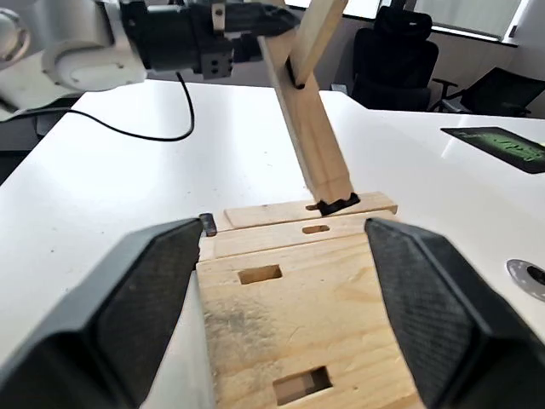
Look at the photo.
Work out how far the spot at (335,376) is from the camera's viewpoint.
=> Approximately 15.9 cm.
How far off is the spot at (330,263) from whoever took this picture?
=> Approximately 23.2 cm.
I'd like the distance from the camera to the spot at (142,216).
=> Approximately 28.4 cm.
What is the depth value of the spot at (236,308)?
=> Approximately 18.6 cm.
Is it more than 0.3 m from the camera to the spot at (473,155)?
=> Yep.
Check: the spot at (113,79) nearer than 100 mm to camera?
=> Nope.
